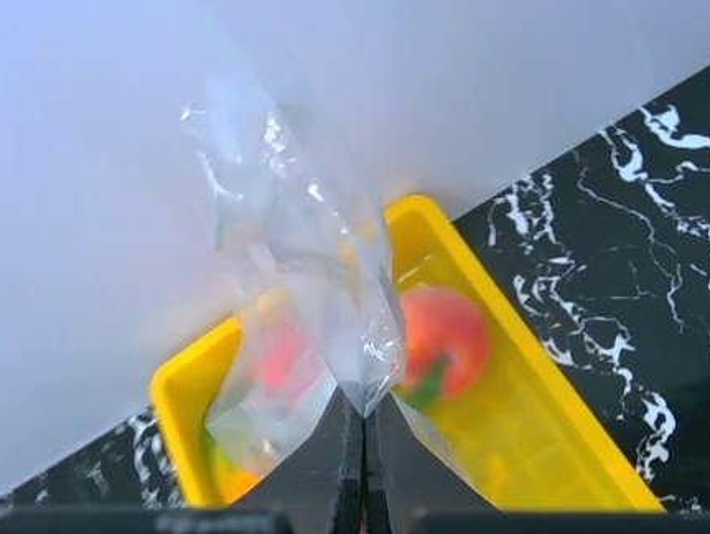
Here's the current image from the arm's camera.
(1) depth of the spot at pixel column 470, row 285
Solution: 41.8 centimetres.
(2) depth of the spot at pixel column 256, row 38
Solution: 33.1 centimetres.
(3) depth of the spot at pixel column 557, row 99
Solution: 45.5 centimetres.
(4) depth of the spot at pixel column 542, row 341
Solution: 43.9 centimetres.
